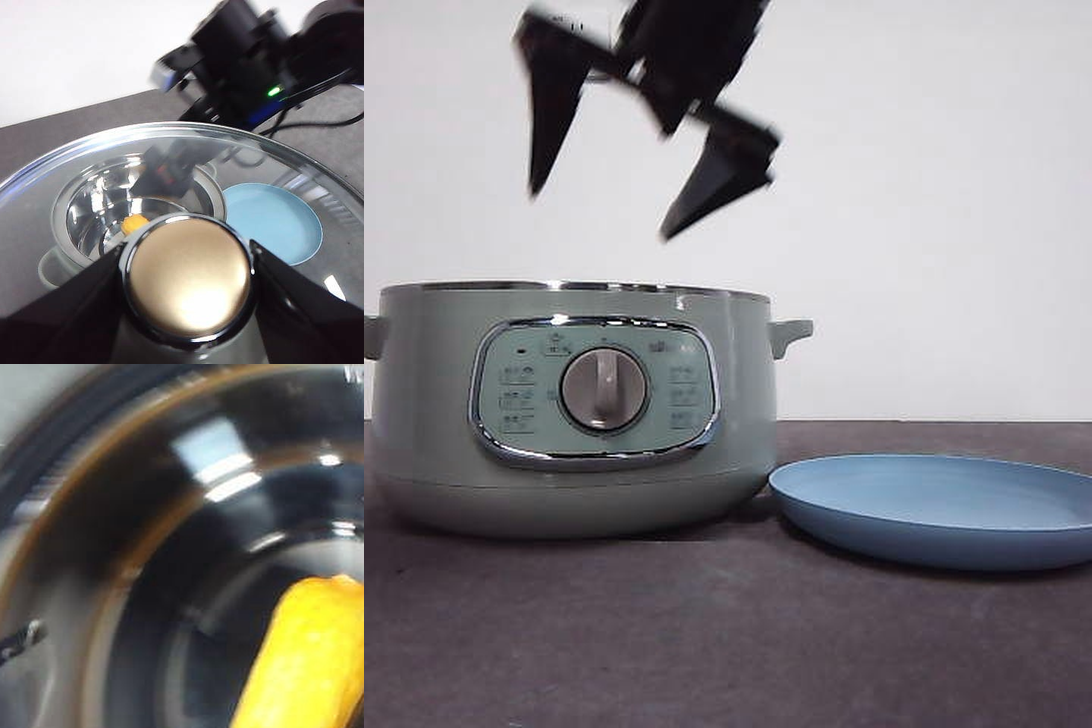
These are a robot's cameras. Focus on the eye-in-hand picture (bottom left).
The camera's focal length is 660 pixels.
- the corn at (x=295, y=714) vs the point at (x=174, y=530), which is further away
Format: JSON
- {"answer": "point at (x=174, y=530)"}
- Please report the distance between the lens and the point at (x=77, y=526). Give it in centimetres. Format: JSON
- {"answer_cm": 22.7}
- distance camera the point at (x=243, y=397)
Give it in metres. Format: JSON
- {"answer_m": 0.219}
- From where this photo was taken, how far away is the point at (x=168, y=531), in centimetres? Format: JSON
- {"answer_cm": 25.4}
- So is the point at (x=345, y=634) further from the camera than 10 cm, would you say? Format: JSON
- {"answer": true}
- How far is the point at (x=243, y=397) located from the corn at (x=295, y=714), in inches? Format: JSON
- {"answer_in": 4.1}
